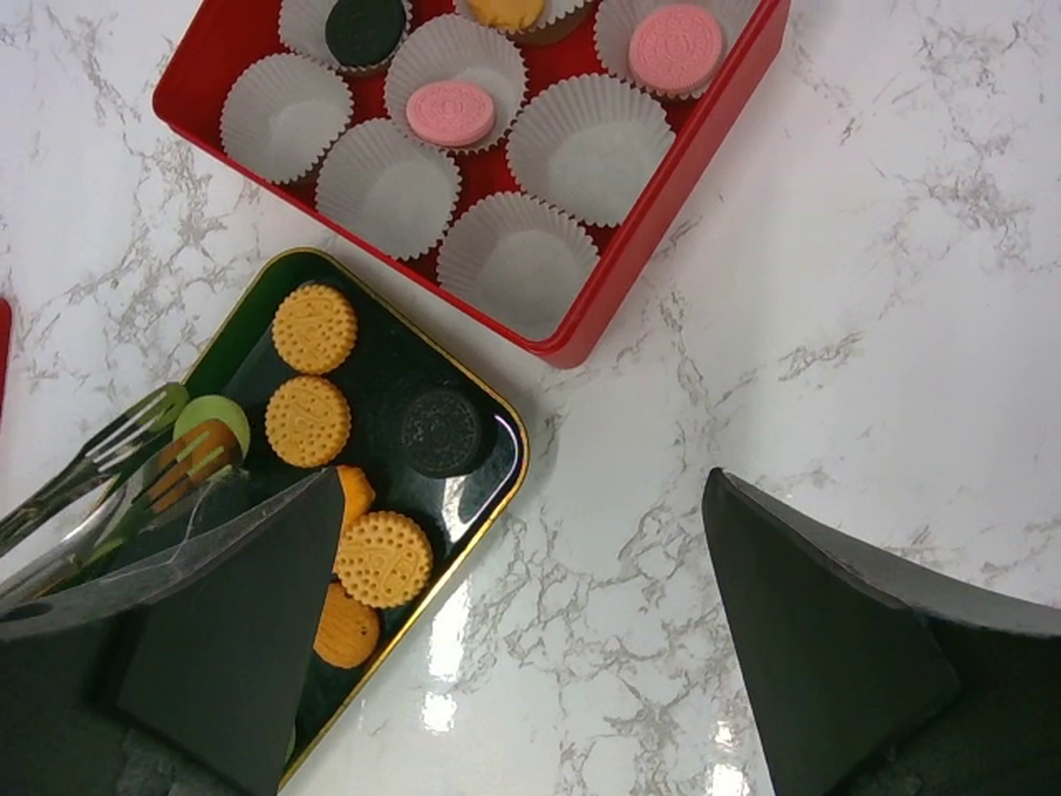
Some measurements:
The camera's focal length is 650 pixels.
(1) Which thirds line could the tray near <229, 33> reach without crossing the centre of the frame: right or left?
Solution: left
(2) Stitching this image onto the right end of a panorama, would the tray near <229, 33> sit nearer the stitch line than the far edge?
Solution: yes
